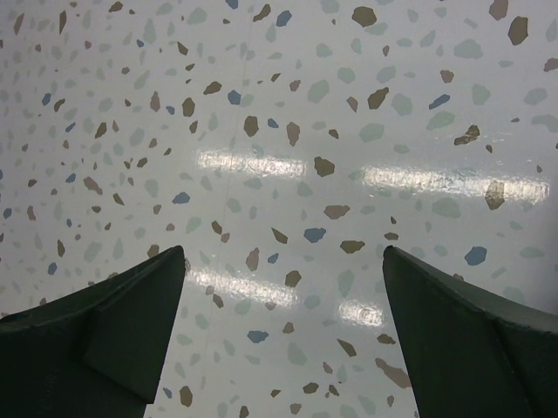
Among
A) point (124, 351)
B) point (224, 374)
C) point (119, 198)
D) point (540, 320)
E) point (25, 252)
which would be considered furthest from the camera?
point (25, 252)

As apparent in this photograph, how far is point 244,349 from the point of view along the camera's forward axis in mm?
302

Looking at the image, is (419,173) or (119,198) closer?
(419,173)

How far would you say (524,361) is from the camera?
0.202 ft

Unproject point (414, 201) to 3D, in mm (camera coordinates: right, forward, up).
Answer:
(98, 261, 10)

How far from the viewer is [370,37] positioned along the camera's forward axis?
27.6 centimetres

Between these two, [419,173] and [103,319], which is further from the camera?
[419,173]

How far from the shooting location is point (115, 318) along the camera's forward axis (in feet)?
0.29

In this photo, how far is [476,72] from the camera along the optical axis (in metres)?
0.25

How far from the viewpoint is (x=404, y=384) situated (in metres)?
0.26

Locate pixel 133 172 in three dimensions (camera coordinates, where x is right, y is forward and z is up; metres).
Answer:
(-0.155, 0.349, 0.042)

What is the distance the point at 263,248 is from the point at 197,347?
0.377 ft

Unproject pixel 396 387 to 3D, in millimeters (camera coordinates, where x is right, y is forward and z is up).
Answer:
(84, 260, -132)

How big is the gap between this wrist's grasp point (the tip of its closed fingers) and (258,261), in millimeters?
155

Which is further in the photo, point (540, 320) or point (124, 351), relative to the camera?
point (124, 351)

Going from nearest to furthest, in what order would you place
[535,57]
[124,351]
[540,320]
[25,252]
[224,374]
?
[540,320] → [124,351] → [535,57] → [224,374] → [25,252]

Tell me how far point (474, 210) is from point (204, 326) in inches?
9.74

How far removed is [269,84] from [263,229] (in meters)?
0.13

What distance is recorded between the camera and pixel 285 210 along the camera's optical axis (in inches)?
11.59

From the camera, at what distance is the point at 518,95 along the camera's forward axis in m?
0.24

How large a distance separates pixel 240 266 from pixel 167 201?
0.10 m

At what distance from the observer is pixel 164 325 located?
124mm

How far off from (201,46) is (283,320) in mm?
267

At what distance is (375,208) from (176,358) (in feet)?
0.76

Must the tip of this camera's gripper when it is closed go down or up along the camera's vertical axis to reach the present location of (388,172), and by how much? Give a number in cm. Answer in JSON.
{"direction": "up", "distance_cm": 5.0}

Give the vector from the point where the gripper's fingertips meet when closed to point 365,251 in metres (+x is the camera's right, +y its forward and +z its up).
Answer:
(0.064, 0.122, -0.011)

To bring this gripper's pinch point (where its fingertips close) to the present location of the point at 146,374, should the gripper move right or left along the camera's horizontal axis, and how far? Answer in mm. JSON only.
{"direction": "left", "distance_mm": 44}
